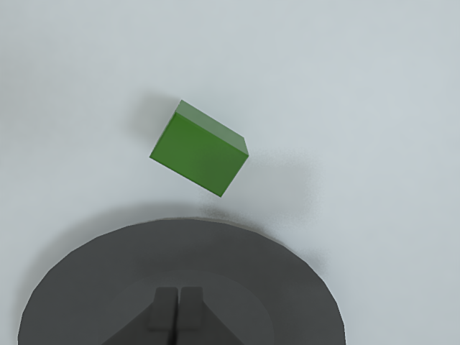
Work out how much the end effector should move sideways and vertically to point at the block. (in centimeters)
0.2 centimetres right / 0.7 centimetres up
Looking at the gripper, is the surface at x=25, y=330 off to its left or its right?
Left
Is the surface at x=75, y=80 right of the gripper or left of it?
Left
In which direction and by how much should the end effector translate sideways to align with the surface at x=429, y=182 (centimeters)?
16.6 centimetres right
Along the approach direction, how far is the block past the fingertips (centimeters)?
12.0 centimetres
